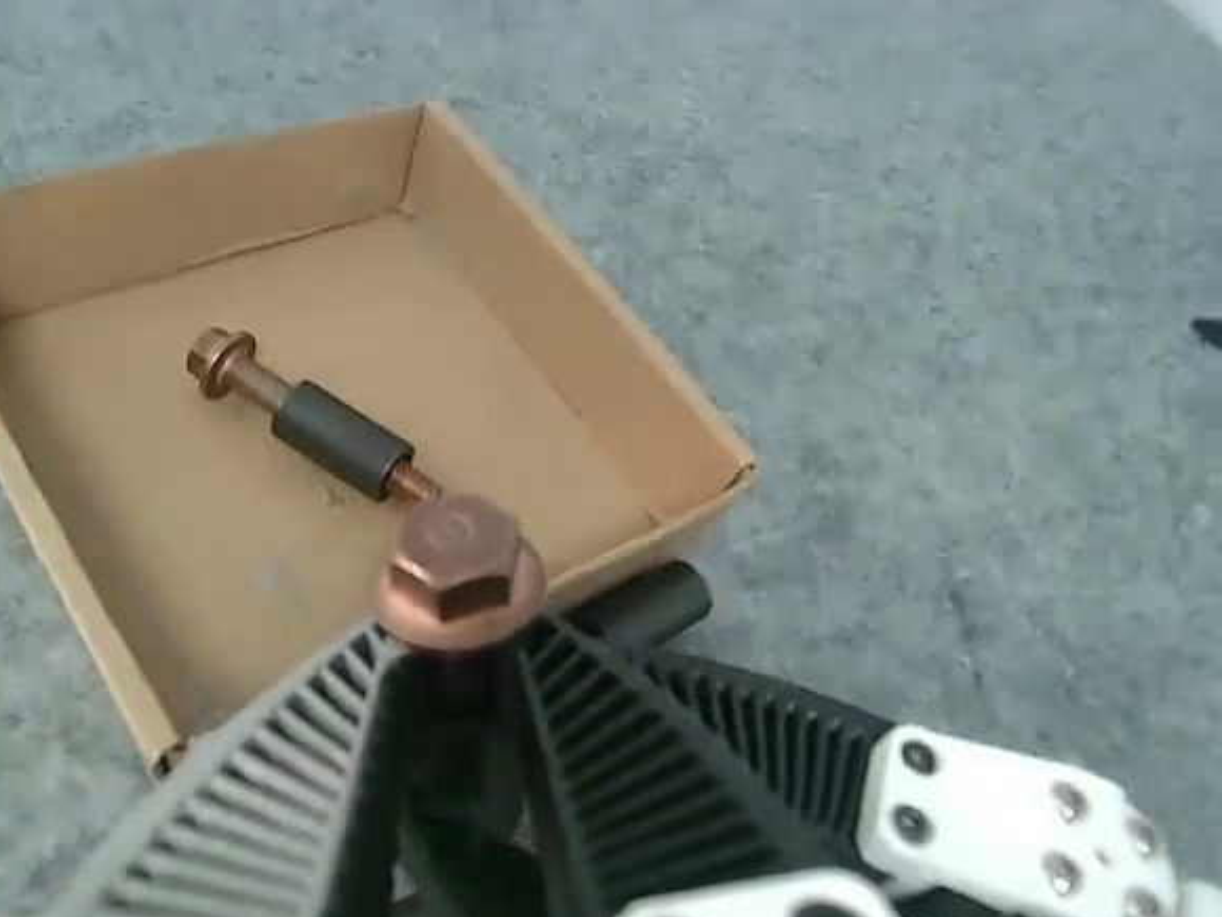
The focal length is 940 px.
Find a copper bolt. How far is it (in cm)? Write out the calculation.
Position in the image: (460, 584)
Endpoints: (384, 574), (544, 574)
Size in pixels = 544 - 384 = 160 px
Physical size ~ 2.0 cm
Distance from the camera = focal length * physical size / size in pixels = 940 * 2.0 / 160 = 11.8 cm
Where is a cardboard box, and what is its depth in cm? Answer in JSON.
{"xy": [382, 254], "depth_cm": 28.1}
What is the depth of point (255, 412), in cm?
24.8
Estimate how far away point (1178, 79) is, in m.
0.439
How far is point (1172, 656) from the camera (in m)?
0.265
